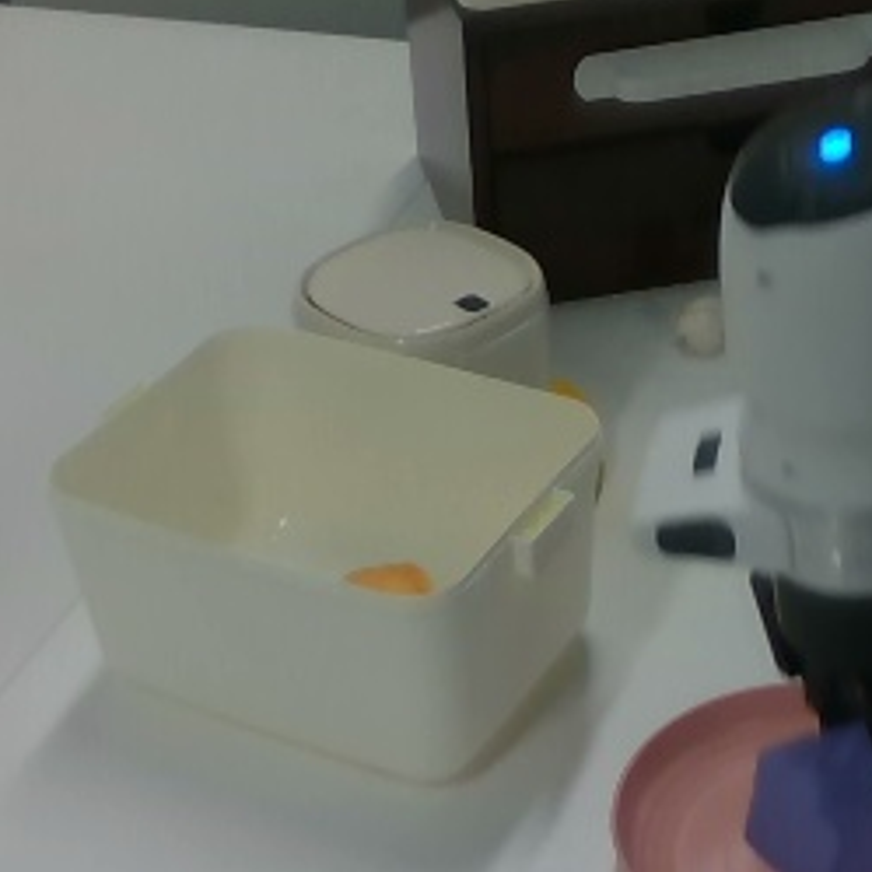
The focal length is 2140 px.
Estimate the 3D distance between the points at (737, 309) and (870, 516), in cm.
9.4
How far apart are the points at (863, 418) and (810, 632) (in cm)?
12.8
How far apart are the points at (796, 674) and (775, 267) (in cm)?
28.8
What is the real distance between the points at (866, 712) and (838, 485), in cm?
14.6
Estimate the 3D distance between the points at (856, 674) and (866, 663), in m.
0.008
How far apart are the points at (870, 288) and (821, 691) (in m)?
0.26
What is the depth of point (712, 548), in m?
0.81
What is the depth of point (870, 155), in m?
0.68
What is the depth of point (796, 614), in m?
0.83
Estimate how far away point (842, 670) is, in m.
0.83
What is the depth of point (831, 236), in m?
0.68
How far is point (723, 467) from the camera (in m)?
0.80
